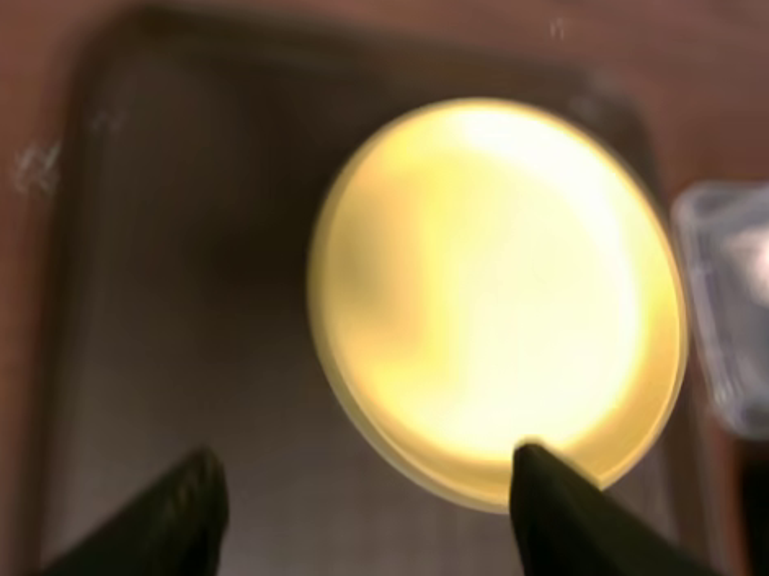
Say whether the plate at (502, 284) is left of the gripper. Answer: no
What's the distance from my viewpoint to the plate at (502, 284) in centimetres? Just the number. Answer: 25.8
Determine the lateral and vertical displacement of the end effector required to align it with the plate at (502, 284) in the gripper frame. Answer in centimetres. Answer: 7.0 to the right, 4.1 down
